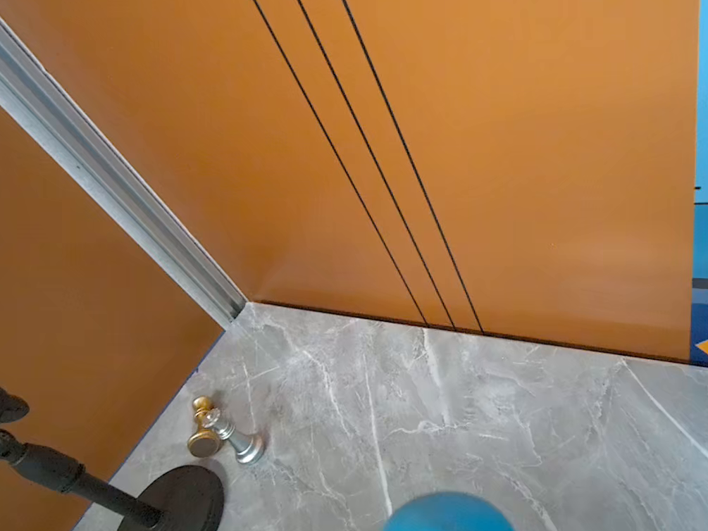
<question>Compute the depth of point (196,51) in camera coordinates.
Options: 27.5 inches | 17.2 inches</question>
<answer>17.2 inches</answer>
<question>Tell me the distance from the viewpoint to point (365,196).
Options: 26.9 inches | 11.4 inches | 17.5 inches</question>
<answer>17.5 inches</answer>
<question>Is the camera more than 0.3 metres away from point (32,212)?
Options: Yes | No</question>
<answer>Yes</answer>
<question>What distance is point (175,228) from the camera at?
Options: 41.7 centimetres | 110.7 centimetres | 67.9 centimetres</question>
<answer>67.9 centimetres</answer>
